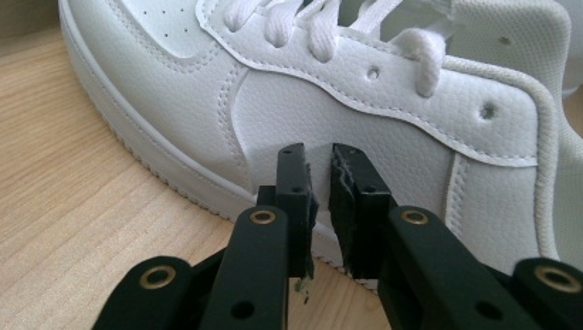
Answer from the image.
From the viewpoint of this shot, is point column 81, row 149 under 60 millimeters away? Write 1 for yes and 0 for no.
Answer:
0
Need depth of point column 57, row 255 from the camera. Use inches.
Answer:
Somewhere near 4.5 inches.
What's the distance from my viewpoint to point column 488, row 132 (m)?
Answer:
About 0.092 meters from the camera.
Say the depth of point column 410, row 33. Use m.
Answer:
0.095 meters or so.
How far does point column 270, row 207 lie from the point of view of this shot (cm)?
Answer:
Point column 270, row 207 sits about 7.5 centimeters away.
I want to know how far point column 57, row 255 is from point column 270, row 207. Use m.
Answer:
Somewhere around 0.096 meters.
